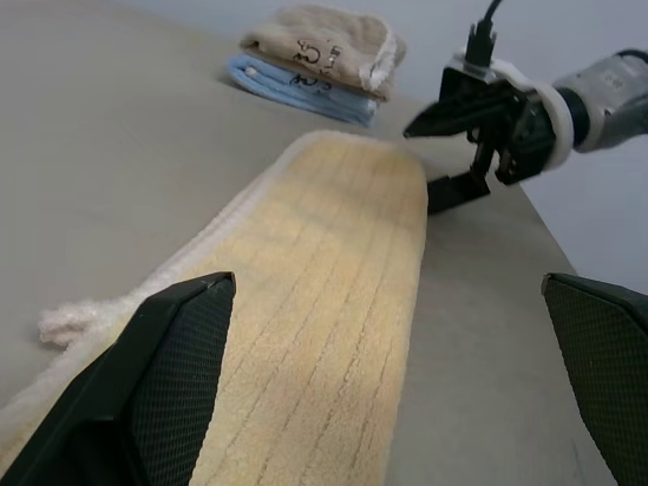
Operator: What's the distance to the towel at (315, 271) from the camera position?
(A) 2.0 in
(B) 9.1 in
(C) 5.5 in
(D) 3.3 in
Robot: (B) 9.1 in
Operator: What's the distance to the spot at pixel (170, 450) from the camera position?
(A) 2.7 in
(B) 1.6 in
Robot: (A) 2.7 in
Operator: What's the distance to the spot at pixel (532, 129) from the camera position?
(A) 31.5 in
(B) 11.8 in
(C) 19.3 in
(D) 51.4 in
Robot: (B) 11.8 in
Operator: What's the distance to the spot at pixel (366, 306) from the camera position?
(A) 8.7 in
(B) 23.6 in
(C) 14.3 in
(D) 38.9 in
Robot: (A) 8.7 in
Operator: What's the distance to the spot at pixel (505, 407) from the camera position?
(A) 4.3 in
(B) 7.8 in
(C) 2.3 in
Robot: (B) 7.8 in
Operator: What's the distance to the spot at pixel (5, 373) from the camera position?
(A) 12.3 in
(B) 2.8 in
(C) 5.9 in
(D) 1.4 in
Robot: (C) 5.9 in
